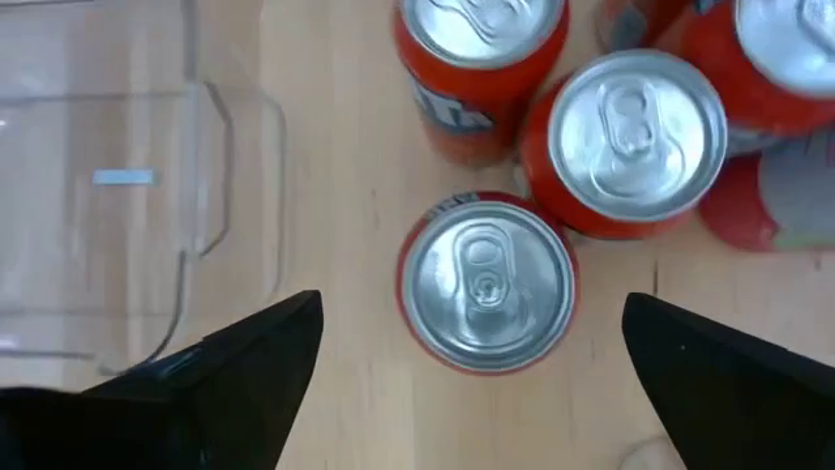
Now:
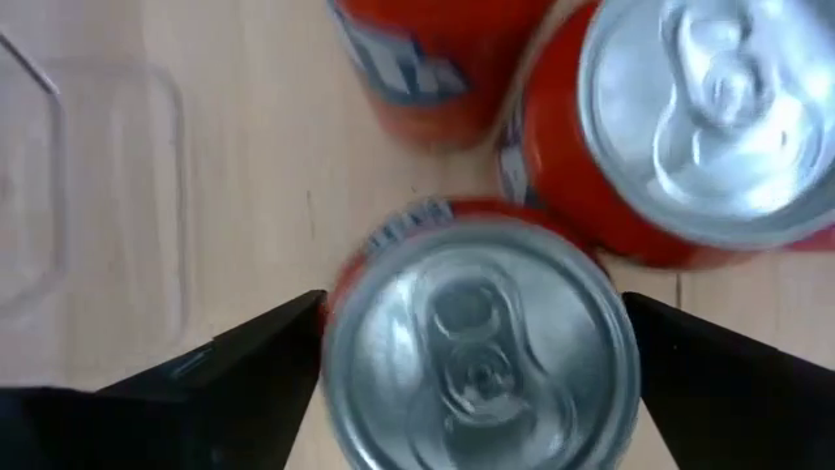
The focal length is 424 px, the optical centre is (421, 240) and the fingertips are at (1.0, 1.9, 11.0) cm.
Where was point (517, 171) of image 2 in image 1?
[521, 180]
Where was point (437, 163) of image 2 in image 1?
[472, 173]
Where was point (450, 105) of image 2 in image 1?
[482, 134]
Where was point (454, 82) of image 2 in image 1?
[485, 121]
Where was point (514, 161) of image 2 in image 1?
[519, 174]
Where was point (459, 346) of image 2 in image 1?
[478, 270]
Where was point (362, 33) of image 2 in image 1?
[428, 91]
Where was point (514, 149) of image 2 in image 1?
[519, 167]
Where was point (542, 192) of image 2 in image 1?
[532, 191]
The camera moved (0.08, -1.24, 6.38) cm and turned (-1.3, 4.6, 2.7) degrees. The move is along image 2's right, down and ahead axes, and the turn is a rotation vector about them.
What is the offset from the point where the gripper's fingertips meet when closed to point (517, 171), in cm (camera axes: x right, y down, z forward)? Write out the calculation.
In image 1: (521, 180)
Lens distortion: small
Corrected for the turn = (521, 180) rotated by (1.3, -4.6, -2.7) degrees = (483, 167)
Shift in x = 483 - 517 = -34 px
Pixels from centre = 483 - 421 = 62 px
Depth = (focal length * move right - pixels from centre * move ahead) / shift = (424 * 0.08 - 62 * 6.38) / (-34) = (33.92 - 395.56) / (-34) = -361.64 / (-34) = 10.6 cm
Right of the camera = (x - centre x) * depth / focal length = (517 - 421) * 10.6 / 424 = 2.4 cm
Down from the camera = (y - centre y) * depth / focal length = (171 - 240) * 10.6 / 424 = -1.7 cm
From the fingertips = (right, down, depth) - fingertips = (2.4, -1.7, 10.6) - (1.0, 1.9, 11.0) = (1.4, -3.6, -0.4) cm
If I closed now, would that point be between the fingertips? no
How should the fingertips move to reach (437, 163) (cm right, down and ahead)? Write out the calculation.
In image 1: (472, 173)
Lens distortion: small
Corrected for the turn = (472, 173) rotated by (1.3, -4.6, -2.7) degrees = (434, 162)
Shift in x = 434 - 437 = -3 px, too small to triangulate
Depth by eye ~ 19.7 cm
Right of the camera = (x - centre x) * depth / focal length = (437 - 421) * 19.7 / 424 = 0.7 cm
Down from the camera = (y - centre y) * depth / focal length = (163 - 240) * 19.7 / 424 = -3.6 cm
From the fingertips = (right, down, depth) - fingertips = (0.7, -3.6, 19.7) - (1.0, 1.9, 11.0) = (-0.3, -5.5, 8.7) cm
If I closed now, would that point be between the fingertips? no
